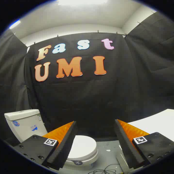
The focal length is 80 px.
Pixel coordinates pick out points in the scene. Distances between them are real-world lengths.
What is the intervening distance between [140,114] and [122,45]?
1.44 metres

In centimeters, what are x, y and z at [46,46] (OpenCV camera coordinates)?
(-86.9, -94.2, 120.9)

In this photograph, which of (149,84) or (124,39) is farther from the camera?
(124,39)

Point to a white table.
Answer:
[165,123]

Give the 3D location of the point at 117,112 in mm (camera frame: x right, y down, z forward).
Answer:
(451, 450, 1044)

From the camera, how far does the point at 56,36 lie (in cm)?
123.6

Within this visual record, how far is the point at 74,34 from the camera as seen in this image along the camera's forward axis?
1.20 meters

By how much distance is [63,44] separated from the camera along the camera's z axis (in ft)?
3.88

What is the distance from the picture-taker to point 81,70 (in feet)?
3.67

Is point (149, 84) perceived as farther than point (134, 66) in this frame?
No

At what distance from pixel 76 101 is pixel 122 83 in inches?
29.28

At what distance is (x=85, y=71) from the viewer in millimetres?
1114

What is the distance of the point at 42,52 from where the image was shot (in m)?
1.20

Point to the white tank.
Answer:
[25,124]

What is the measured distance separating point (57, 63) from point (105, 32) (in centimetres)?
118.9

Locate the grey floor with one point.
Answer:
(107,152)

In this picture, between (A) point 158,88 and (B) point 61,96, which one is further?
(B) point 61,96

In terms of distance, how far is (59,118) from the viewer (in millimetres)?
1148

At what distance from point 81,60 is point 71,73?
10.68 inches

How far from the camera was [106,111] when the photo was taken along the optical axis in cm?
106.4
